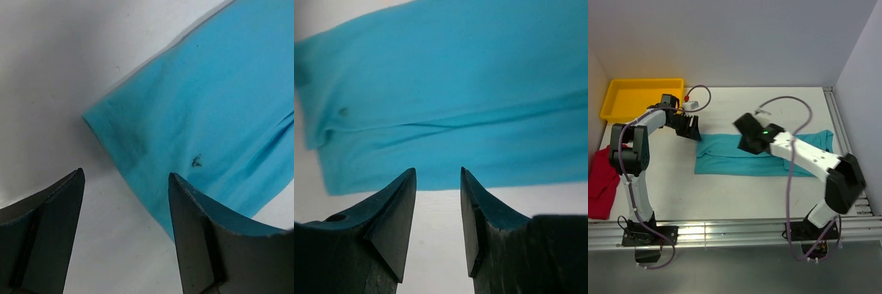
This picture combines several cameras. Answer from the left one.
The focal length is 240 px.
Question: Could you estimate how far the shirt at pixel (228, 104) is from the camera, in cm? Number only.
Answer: 20.0

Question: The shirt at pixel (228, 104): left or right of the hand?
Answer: right

